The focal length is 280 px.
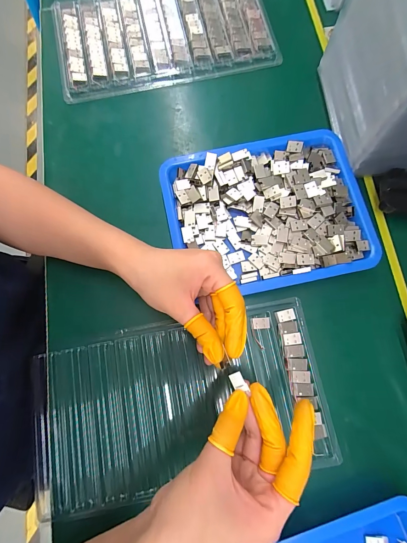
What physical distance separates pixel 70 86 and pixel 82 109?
3.5cm

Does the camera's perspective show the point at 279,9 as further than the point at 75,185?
Yes

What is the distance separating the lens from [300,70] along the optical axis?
38.6cm

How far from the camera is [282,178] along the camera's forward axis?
31.9 cm

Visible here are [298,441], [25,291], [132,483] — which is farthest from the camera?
[25,291]

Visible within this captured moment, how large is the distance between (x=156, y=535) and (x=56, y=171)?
376 millimetres

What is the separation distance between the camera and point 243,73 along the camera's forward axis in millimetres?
381

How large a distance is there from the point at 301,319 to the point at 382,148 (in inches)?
7.67

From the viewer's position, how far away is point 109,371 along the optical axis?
29.7cm

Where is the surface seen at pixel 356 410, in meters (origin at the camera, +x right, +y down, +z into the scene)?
(0.159, 0.144, 0.290)

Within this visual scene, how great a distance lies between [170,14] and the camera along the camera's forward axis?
39.8 centimetres

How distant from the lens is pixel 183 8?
0.40 meters

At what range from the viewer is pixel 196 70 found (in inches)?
14.86

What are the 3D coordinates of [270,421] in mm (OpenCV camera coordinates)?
(50, 113, 210)

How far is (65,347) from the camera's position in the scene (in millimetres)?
294

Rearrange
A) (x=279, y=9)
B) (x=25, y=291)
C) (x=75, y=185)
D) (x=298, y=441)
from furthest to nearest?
(x=279, y=9) > (x=75, y=185) > (x=25, y=291) > (x=298, y=441)

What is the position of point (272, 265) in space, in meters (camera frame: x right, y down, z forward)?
(0.075, -0.007, 0.305)

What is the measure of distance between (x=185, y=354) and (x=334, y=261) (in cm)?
18.7

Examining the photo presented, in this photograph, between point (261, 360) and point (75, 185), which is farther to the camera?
point (75, 185)

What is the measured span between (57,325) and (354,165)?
1.246 ft

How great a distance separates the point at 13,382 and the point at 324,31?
0.57m

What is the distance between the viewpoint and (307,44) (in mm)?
397

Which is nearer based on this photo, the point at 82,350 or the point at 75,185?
the point at 82,350
